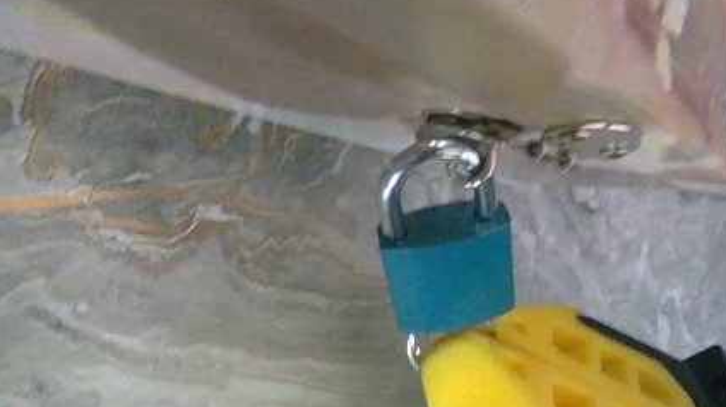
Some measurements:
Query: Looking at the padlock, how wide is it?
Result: It's about 0.023 metres across.
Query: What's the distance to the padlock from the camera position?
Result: 0.119 metres, roughly.
